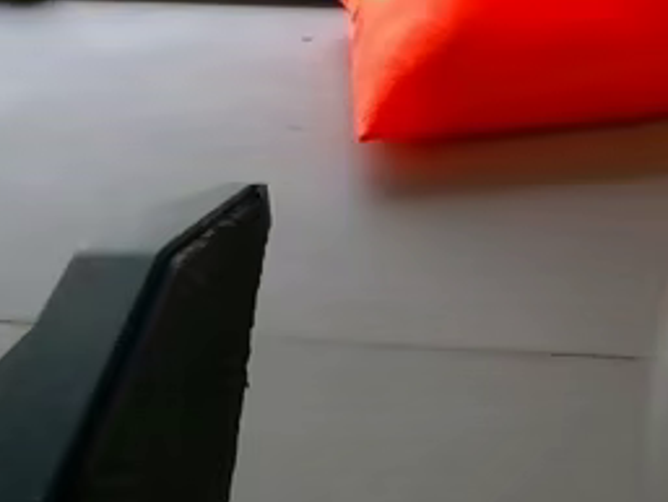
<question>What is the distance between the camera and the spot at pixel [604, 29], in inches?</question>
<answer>Approx. 14.2 in</answer>
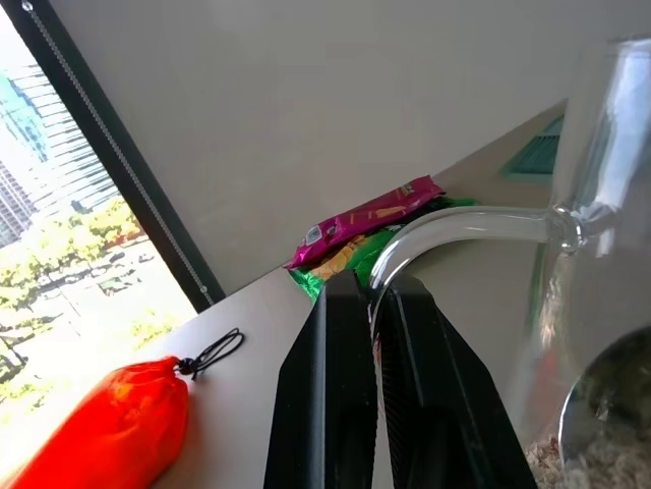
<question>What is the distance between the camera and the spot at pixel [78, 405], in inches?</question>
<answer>Approx. 12.3 in</answer>
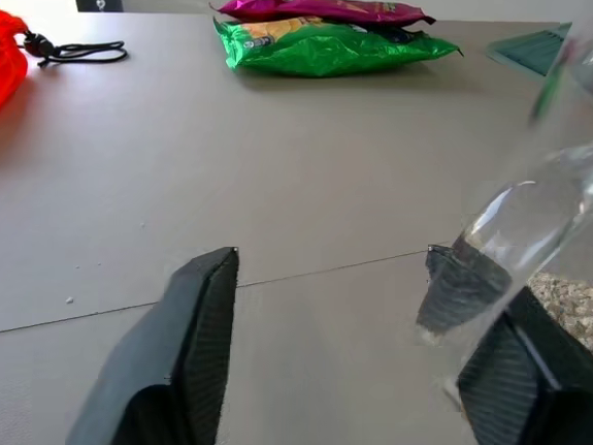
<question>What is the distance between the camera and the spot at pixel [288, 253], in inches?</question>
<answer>Approx. 7.1 in</answer>
